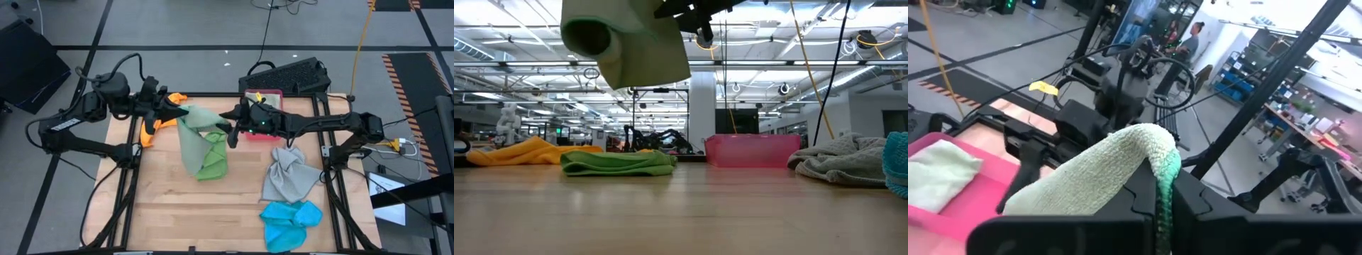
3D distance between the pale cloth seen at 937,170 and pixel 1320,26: 96cm
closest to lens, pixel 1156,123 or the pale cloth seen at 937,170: The pale cloth seen at 937,170
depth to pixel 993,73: 253cm
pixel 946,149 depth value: 52cm
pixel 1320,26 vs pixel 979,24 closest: Pixel 1320,26
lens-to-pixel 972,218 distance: 48cm
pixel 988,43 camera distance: 298cm
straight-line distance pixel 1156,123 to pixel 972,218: 88cm
